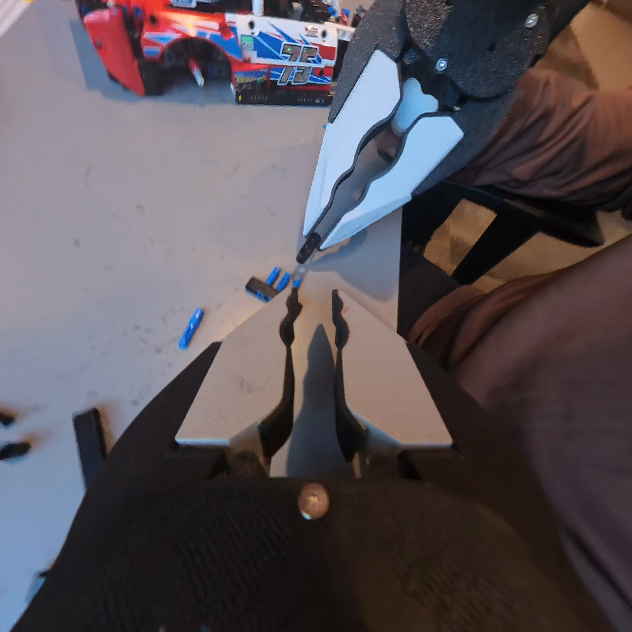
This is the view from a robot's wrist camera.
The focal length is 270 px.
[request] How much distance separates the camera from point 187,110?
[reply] 221 mm
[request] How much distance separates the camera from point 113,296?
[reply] 153 mm
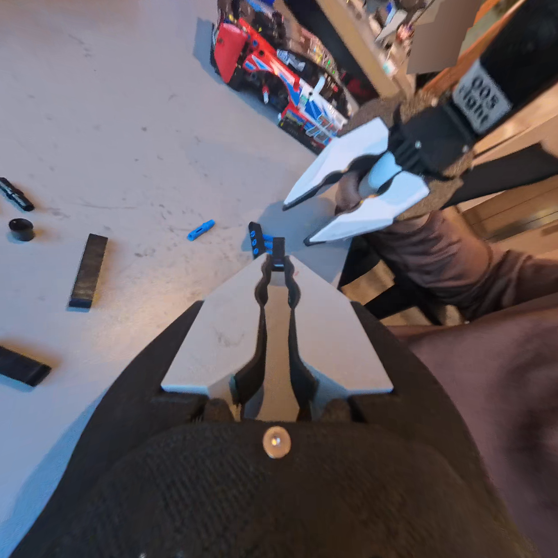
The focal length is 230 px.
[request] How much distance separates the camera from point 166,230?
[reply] 154 mm
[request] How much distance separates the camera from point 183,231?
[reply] 161 mm
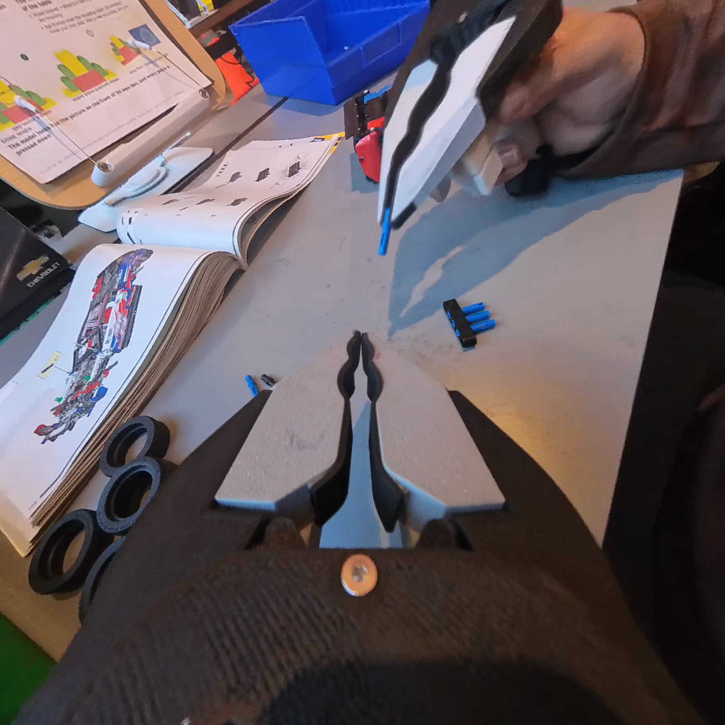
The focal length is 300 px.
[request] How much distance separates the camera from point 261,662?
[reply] 41 mm
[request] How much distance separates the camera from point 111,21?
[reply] 392 mm
